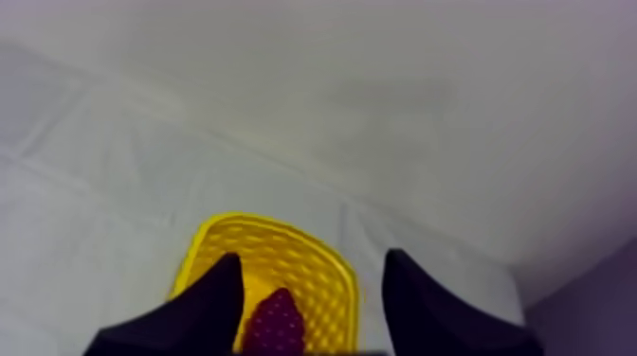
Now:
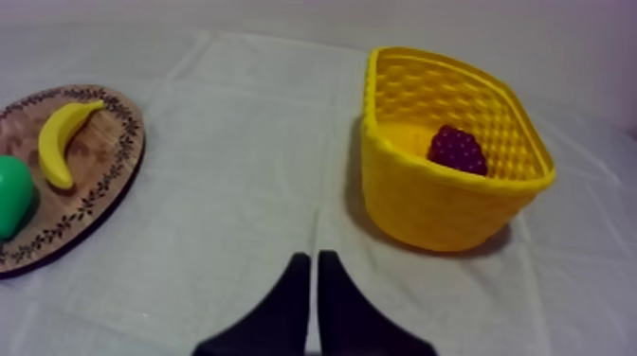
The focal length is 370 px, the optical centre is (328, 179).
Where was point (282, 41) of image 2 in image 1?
[153, 107]
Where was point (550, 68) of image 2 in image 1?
[439, 198]
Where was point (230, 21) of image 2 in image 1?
[104, 71]
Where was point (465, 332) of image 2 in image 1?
out of view
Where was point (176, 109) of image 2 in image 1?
[17, 200]
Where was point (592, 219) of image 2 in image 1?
out of view
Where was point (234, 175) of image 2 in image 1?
[57, 312]
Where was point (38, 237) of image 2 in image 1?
out of view
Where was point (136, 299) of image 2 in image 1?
out of view
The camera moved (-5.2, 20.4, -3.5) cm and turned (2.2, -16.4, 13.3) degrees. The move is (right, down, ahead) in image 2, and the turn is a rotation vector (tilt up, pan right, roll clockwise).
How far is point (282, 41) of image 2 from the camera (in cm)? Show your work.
In image 1: (153, 107)
Lens distortion: too large to triangulate
Depth by eye ~ 62.4 cm
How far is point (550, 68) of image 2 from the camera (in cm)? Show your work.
In image 1: (439, 198)
Lens distortion: too large to triangulate
Depth by eye ~ 59.0 cm
